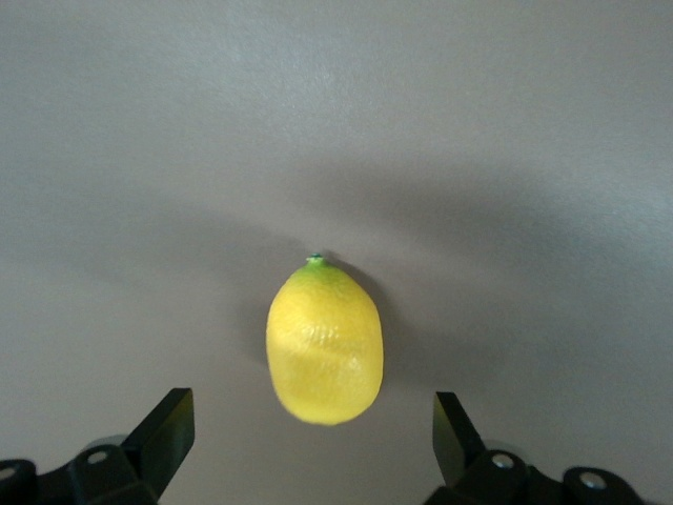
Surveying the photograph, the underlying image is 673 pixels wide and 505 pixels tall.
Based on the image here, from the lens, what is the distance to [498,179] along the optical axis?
21.4 centimetres

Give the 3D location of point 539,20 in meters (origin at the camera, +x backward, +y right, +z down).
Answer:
(-0.194, 0.096, -0.113)

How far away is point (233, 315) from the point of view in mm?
248

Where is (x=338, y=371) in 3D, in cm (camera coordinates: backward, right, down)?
(-19.5, -0.1, 5.5)

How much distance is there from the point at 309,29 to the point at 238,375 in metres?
0.203

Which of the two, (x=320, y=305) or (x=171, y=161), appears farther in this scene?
(x=171, y=161)

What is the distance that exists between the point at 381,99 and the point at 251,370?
0.177 meters

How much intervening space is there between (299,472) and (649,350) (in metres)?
0.228

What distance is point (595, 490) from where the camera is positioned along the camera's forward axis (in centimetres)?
9.2

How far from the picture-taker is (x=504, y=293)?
0.753 ft

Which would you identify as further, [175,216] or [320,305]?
[175,216]

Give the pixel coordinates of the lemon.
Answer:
[324, 341]

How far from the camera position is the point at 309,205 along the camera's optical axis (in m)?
0.227

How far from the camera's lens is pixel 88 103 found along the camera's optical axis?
8.76 inches

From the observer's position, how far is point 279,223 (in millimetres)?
231

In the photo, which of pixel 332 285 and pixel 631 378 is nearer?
pixel 332 285

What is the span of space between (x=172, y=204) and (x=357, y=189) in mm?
106

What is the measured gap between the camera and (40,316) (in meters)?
0.260
